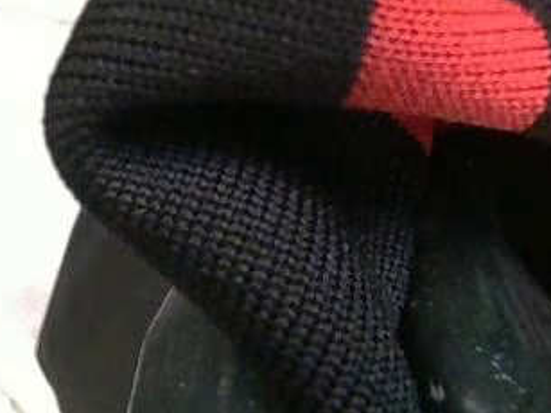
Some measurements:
Work out how far the surface at (x=221, y=121) is from the camera's viewpoint. (in millimeters) 58
Depth comparison between the surface at (x=43, y=198) and the surface at (x=216, y=397): which is farther? surface at (x=43, y=198)
dist the surface at (x=43, y=198) to the surface at (x=413, y=218) (millimeters)? 787
Kindly provide the distance between the surface at (x=216, y=397) and the surface at (x=166, y=4). (in millimeters) 30
Please determine how far apart the surface at (x=422, y=142) and the surface at (x=368, y=228) are. (in millimeters) 11
